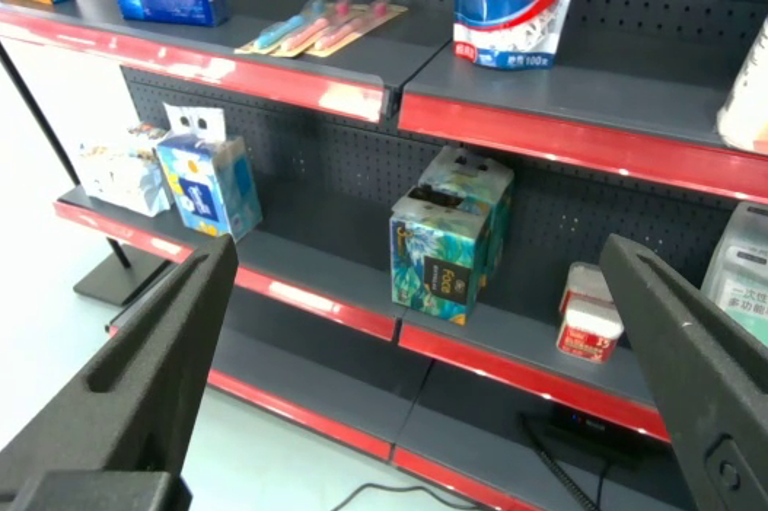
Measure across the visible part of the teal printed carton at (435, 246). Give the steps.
Real span ≈ 19.8 cm
Edge pixels: (422, 310), (447, 195)
Span in the image = √((447 - 422)² + (310 - 195)²) = 118 px
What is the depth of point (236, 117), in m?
1.037
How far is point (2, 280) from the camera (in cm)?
160.8
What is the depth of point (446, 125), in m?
0.511
